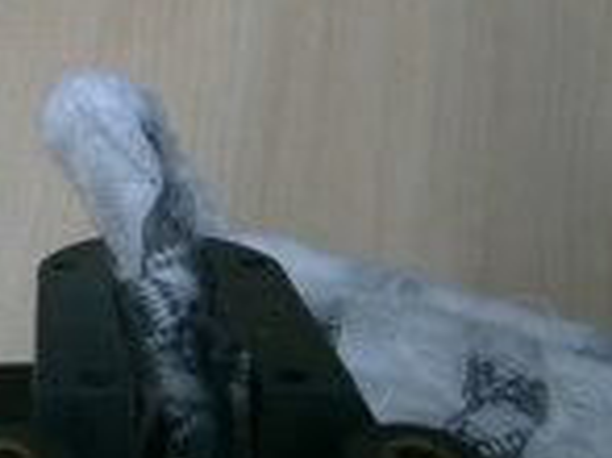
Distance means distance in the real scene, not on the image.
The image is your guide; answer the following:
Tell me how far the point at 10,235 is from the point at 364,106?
0.07m

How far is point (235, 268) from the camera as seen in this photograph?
0.320 ft

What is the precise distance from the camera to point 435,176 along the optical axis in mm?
174

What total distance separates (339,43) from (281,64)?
13mm

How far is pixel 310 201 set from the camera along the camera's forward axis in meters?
0.17

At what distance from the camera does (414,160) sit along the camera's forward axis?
175 mm

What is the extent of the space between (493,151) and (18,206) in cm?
8.8

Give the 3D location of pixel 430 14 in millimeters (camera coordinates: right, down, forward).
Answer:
(23, -42, 191)

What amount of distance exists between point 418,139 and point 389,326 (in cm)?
6.7

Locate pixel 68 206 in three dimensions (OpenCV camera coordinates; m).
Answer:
(-0.041, -0.004, 0.153)

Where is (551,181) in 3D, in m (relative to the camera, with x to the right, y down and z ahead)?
(0.043, -0.009, 0.180)

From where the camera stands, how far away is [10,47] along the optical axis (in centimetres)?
16.4

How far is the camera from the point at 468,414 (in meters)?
0.11

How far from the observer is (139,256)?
0.317ft

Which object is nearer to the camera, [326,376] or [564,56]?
[326,376]

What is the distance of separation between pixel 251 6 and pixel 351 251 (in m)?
0.06

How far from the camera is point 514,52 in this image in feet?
0.63

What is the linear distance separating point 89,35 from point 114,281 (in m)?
0.09

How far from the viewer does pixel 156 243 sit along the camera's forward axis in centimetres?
9.7
